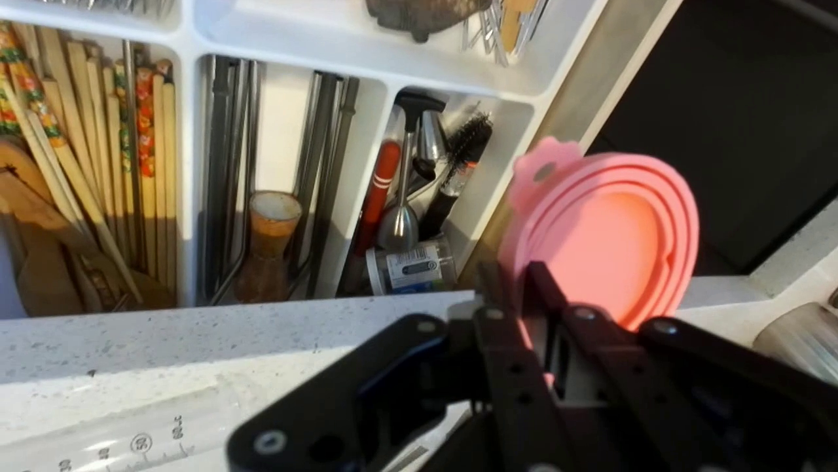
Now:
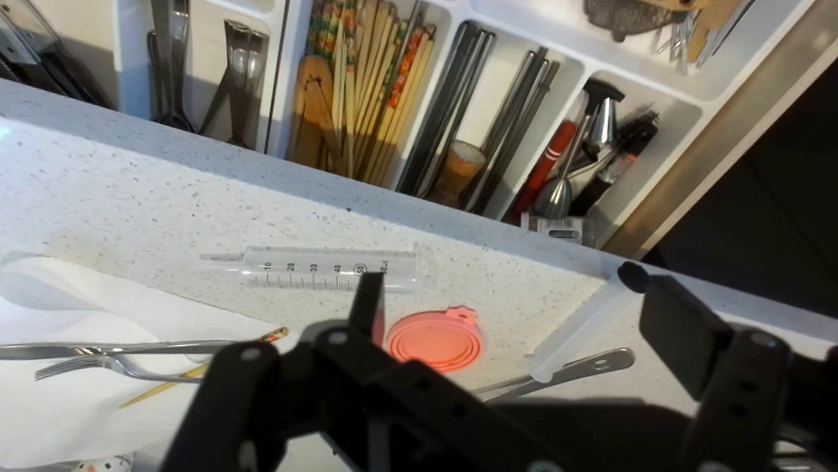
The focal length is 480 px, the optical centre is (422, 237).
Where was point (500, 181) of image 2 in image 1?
[329, 224]
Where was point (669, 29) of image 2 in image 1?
[476, 18]
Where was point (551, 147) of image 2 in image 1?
[378, 174]
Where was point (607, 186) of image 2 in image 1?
[454, 199]
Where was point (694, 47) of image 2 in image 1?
[509, 34]
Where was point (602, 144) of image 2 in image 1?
[435, 159]
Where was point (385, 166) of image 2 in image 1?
[172, 245]
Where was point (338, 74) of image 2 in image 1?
[41, 153]
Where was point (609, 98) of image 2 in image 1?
[427, 110]
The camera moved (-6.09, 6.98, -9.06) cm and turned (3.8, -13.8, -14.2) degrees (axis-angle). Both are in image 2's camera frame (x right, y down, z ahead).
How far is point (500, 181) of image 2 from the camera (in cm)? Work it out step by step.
Match in image 1: (329, 224)
Lens distortion: small
Without the rotation = (329, 224) rotated by (-3.8, 13.8, 14.2) degrees = (447, 248)
Parallax in y = 248 − 181 = 67 px
Pixels from centre = 248 − 237 = 11 px
Depth = (focal length × move down − pixels from centre × move ahead) / parallax = (480 × 6.98 − 11 × (-9.06)) / 67 = (3350.4 − (-99.66)) / 67 = 3450.06 / 67 = 51.5 cm
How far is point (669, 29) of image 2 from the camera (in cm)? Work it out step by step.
Match in image 1: (476, 18)
Lens distortion: small
Without the rotation = (476, 18) rotated by (-3.8, 13.8, 14.2) degrees = (647, 76)
Parallax in y = 76 − 29 = 47 px
Pixels from centre = 76 − 237 = -161 px
Depth = (focal length × move down − pixels from centre × move ahead) / parallax = (480 × 6.98 − (-161) × (-9.06)) / 47 = (3350.4 − 1458.66) / 47 = 1891.74 / 47 = 40.2 cm
